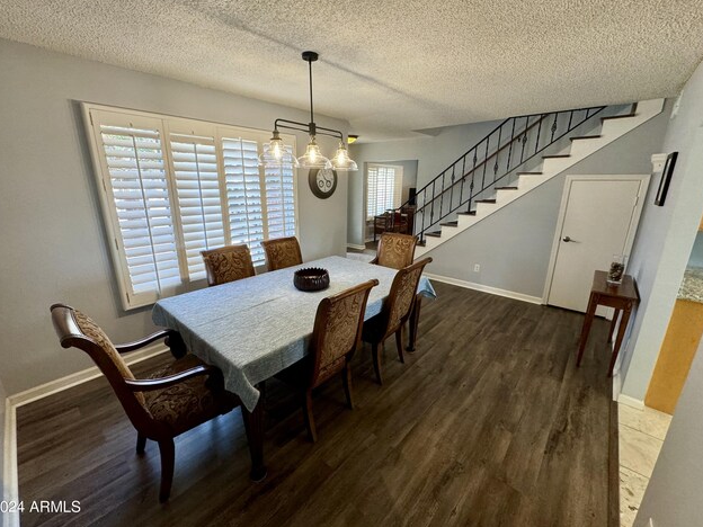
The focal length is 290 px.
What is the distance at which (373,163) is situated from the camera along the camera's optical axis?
24.0ft

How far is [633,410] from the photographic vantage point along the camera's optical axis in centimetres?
216

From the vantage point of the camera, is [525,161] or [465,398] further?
[525,161]

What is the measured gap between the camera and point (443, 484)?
1.62 metres

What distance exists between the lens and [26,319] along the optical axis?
2.09 metres

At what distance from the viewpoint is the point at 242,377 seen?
1.41 metres

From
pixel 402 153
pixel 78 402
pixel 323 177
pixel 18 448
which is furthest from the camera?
pixel 402 153

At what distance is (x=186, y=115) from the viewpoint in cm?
263

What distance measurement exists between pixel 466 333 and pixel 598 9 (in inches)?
107

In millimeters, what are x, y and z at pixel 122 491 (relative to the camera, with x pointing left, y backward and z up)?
(1227, -1551, -1219)

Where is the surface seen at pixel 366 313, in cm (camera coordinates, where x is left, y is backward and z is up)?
(-11, -213, -37)

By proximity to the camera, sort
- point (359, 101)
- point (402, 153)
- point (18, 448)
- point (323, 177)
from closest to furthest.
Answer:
point (18, 448)
point (359, 101)
point (323, 177)
point (402, 153)

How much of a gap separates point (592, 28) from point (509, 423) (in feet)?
8.16

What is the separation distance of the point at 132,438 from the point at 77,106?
2376mm

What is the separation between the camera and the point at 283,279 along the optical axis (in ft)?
8.68

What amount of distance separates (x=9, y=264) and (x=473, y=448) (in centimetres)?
334

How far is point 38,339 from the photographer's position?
2.17 m

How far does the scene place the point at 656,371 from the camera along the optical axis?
2102mm

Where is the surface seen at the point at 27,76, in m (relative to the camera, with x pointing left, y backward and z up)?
(2.15, -1.90, 1.25)

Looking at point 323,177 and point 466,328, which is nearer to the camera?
point 466,328

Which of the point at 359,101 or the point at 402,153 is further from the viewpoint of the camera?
the point at 402,153

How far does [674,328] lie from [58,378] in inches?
180

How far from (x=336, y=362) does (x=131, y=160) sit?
7.49 feet
